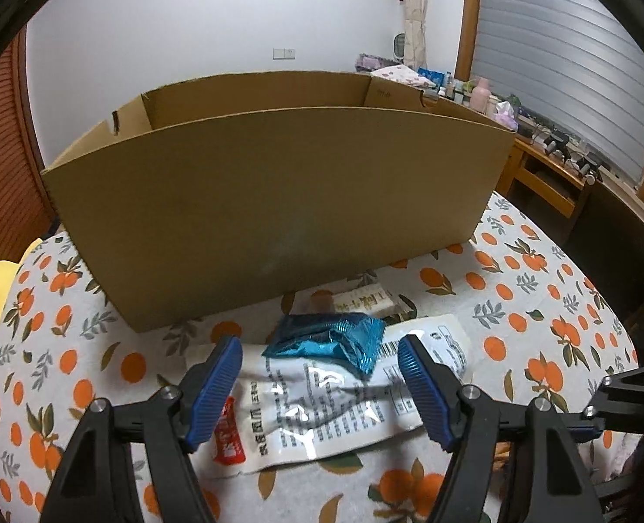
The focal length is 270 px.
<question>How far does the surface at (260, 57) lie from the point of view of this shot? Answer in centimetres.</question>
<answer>145.9</answer>
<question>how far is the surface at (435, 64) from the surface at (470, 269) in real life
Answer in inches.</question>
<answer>82.1</answer>
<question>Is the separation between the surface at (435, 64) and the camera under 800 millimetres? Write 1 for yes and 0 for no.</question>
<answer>0</answer>
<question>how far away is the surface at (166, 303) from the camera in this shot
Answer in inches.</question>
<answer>5.4</answer>
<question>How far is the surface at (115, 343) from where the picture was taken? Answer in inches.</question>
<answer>5.3</answer>
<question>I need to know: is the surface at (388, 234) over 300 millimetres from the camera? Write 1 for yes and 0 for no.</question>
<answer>0</answer>
